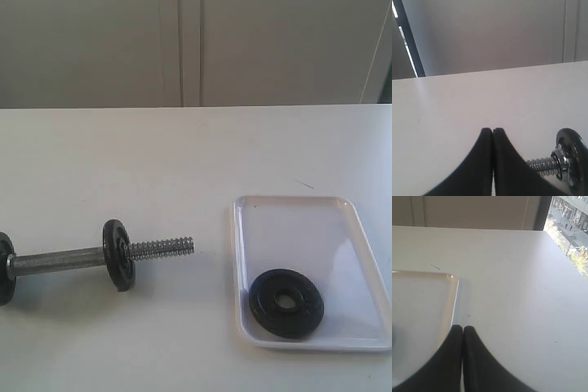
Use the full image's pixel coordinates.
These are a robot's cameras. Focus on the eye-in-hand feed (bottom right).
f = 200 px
Tell me the along-axis distance from the gripper's tips to the tray at (414, 289).
Looks like 280 millimeters.
Is the tray at (414, 289) located at the right of the gripper, in this picture? True or false?
false
